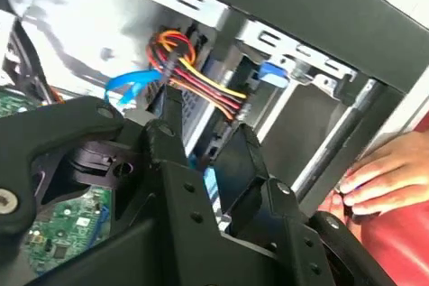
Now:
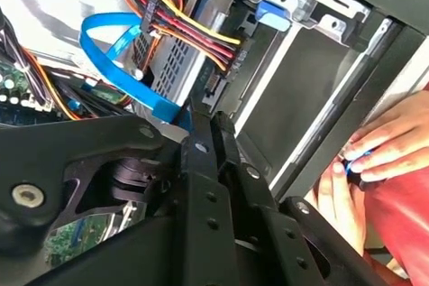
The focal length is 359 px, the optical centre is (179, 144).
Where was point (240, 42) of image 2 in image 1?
[245, 96]
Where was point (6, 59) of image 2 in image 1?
[36, 98]
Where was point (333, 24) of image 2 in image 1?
[325, 82]
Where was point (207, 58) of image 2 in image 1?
[216, 108]
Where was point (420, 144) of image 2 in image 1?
[407, 181]
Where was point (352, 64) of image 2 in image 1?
[342, 115]
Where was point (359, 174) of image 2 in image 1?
[350, 207]
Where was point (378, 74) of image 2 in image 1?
[364, 125]
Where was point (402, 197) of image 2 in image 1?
[396, 230]
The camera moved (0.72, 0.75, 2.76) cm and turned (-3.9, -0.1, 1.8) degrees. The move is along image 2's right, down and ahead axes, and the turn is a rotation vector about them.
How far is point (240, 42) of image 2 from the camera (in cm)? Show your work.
In image 1: (245, 96)
Lens distortion: small
Without the rotation = (245, 96) rotated by (3.9, 0.1, -1.8) degrees = (244, 69)
Parallax in y = 69 − 42 = 27 px
Pixels from centre = 69 − 144 = -75 px
Depth = (focal length × move down − pixels from centre × move ahead) / parallax = (359 × 0.75 − (-75) × 2.76) / 27 = (269.25 − (-207)) / 27 = 476.25 / 27 = 17.6 cm
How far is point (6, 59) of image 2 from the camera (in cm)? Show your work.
In image 1: (36, 98)
Lens distortion: small
Without the rotation = (36, 98) rotated by (3.9, 0.1, -1.8) degrees = (33, 78)
Parallax in x = 33 − 6 = 27 px
Pixels from centre = 33 − 179 = -146 px
Depth = (focal length × move right − pixels from centre × move ahead) / parallax = (359 × 0.72 − (-146) × 2.76) / 27 = (258.48 − (-402.96)) / 27 = 661.44 / 27 = 24.5 cm
